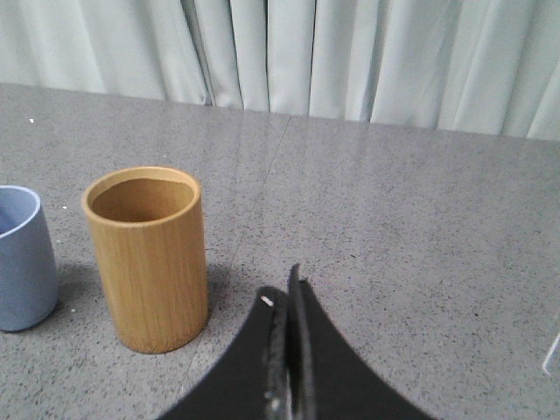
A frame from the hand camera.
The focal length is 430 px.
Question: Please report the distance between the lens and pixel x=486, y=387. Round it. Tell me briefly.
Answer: Estimated at 13 inches.

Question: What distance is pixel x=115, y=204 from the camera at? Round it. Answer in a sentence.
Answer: That's 13 inches.

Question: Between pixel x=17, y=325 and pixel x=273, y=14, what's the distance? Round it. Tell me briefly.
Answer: Just about 22 inches.

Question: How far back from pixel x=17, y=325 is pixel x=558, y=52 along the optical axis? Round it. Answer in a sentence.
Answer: It's 11 inches farther away.

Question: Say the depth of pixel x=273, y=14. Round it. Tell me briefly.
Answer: Estimated at 27 inches.

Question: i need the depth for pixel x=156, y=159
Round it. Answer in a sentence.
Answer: I'd estimate 24 inches.

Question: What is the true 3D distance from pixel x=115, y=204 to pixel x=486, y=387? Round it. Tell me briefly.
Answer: About 13 inches, straight-line.

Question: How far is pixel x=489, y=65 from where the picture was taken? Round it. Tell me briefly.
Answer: Roughly 26 inches from the viewpoint.

